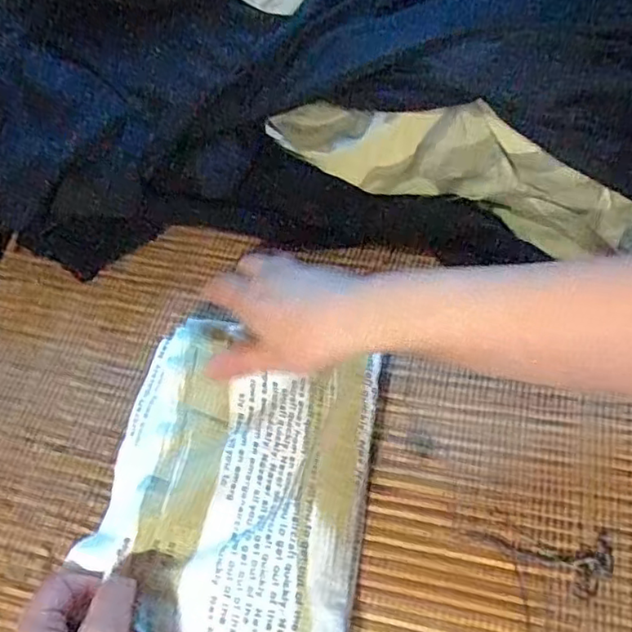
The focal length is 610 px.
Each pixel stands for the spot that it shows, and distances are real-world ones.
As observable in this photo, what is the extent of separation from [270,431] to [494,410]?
15.1 centimetres

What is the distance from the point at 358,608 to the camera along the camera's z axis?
0.358 metres

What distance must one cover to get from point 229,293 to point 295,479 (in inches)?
5.00

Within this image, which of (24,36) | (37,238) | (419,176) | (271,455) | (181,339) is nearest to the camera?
(271,455)

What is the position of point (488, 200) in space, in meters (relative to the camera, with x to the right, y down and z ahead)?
(0.133, -0.087, 0.467)

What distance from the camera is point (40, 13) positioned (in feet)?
1.867

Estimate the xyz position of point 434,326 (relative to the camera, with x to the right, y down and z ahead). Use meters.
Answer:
(0.066, 0.007, 0.333)

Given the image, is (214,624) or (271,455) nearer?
(214,624)

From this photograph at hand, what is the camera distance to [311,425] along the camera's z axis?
39.4cm

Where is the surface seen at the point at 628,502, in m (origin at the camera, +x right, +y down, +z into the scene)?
(0.189, 0.114, 0.356)

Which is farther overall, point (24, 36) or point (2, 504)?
point (24, 36)

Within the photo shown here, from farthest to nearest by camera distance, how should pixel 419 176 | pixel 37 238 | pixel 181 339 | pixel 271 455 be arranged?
pixel 37 238
pixel 419 176
pixel 181 339
pixel 271 455

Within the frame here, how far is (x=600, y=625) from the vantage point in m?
0.327

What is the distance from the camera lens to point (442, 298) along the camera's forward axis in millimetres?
336

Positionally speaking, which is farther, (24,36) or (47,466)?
(24,36)

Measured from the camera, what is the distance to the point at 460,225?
18.38 inches

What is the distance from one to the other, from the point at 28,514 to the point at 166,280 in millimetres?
200

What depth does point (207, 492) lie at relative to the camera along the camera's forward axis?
36.2cm

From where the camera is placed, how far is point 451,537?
0.368 m

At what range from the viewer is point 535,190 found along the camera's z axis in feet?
1.436

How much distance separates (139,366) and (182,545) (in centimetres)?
16.0

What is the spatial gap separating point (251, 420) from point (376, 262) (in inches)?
6.68

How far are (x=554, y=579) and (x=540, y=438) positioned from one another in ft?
0.285
